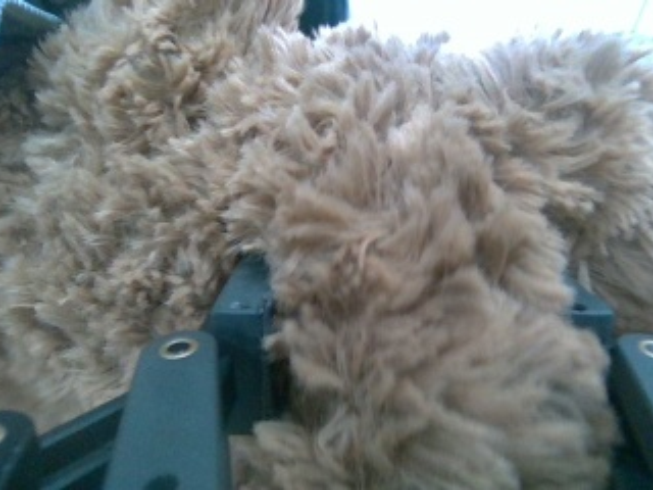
Input: Next: the spot at (205, 109) or the spot at (298, 264), which is closer to the camera? Answer in a sentence.
Output: For the spot at (205, 109) versus the spot at (298, 264), closer to the camera is the spot at (298, 264).
Input: Which of these is closer to the viewer: the spot at (98, 133) or the spot at (374, 131)? Answer in a sentence.
Output: Between the spot at (98, 133) and the spot at (374, 131), the one more in the foreground is the spot at (374, 131).
Input: Tell me how far it is between the spot at (205, 109) and the spot at (374, 131). In inches, please. Answer in a sentence.
Output: The distance of the spot at (205, 109) from the spot at (374, 131) is about 1.6 in.
Input: More than 1 in between the camera and the spot at (521, 397)? (yes/no)
Output: yes
Input: So is the spot at (423, 356) further from the camera than 6 in, would you say? (yes/no)
Output: no
Input: Work out how far the spot at (560, 399) is from the camera's viewpoint. In inches, please. Answer in a sentence.
Output: The camera sees the spot at (560, 399) at a depth of 2.5 in.
